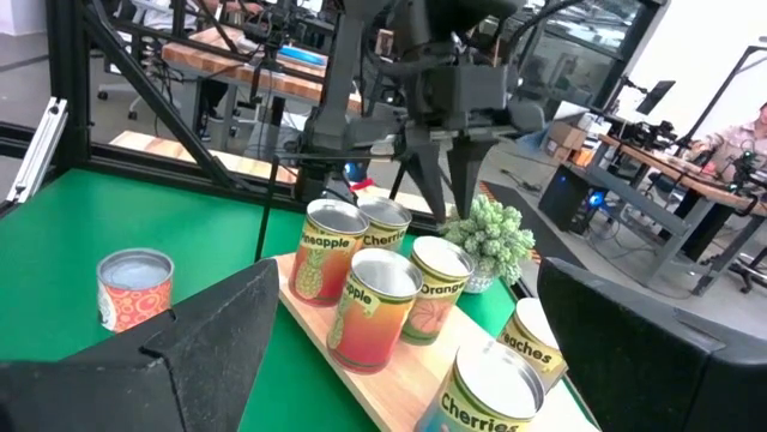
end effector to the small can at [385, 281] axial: 20 cm
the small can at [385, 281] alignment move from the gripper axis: left by 1 cm, down by 12 cm
